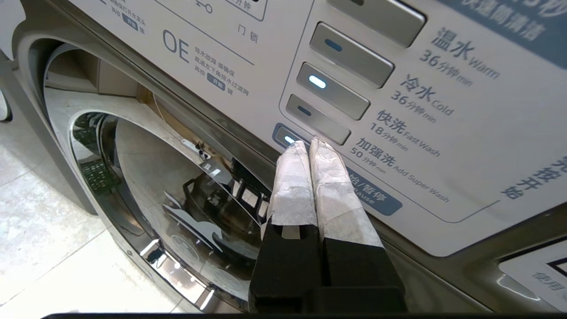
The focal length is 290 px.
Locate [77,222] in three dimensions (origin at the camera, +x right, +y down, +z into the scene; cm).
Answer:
(-64.9, 20.3, 89.3)

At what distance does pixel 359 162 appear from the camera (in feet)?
0.389

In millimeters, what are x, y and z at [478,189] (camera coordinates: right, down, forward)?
(69, 11, 101)

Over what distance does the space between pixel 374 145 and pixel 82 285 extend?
0.985 m

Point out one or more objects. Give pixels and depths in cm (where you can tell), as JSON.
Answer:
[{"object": "floor", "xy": [35, 230], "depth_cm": 85.1}, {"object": "panel", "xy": [398, 110]}]

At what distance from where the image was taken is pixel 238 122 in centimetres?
14.2

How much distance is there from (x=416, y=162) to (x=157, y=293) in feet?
3.015

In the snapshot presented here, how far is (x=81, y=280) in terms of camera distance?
2.644ft

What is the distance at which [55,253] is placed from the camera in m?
0.828

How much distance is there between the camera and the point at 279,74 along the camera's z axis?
0.388 feet

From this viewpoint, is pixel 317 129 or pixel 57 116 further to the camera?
pixel 57 116

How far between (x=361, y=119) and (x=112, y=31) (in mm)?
138

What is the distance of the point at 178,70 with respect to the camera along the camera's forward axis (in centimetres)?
14.2

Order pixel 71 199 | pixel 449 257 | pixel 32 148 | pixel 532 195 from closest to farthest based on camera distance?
1. pixel 532 195
2. pixel 449 257
3. pixel 32 148
4. pixel 71 199

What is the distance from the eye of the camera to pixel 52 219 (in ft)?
2.882

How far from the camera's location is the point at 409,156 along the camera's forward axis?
10.9 cm

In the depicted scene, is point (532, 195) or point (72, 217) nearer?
point (532, 195)

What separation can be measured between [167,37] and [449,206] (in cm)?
14.3
